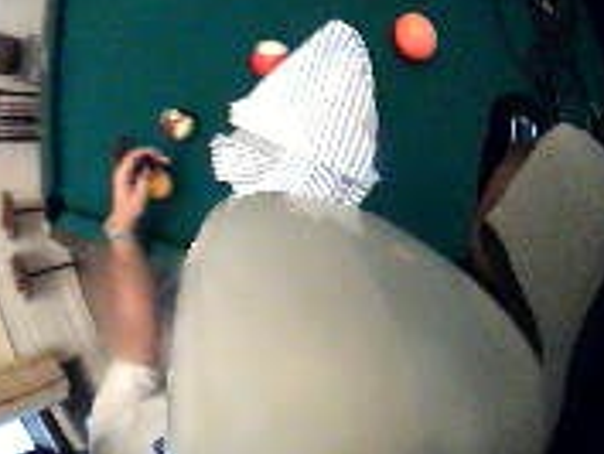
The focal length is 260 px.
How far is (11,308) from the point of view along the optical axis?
123.6 centimetres

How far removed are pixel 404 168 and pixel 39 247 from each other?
8.946 ft

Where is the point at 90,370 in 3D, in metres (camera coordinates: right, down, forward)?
(-1.720, 1.434, 1.728)

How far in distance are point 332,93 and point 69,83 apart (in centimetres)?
78.6

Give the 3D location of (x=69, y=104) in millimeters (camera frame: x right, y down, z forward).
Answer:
(-667, -383, 527)

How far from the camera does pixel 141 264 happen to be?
0.444 metres

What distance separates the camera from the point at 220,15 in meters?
0.370

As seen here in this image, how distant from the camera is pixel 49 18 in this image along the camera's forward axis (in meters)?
0.441

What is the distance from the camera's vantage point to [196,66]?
1.332ft

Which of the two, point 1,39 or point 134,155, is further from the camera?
point 1,39

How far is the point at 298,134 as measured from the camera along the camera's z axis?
346 millimetres

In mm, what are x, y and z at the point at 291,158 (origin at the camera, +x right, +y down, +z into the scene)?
(-11, -93, 370)

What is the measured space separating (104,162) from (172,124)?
0.300 m

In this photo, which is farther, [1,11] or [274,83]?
[1,11]

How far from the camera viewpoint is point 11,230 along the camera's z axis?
48.42 inches

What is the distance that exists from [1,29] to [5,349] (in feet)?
9.835

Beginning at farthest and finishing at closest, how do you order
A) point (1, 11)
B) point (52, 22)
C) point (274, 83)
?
point (1, 11), point (52, 22), point (274, 83)

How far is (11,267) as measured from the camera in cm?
124.7

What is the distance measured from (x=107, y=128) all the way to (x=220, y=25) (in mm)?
386

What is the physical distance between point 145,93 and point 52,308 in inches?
93.05

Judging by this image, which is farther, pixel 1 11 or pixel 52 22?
pixel 1 11

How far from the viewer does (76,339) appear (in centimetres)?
170.0

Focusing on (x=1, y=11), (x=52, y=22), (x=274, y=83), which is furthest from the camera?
(x=1, y=11)
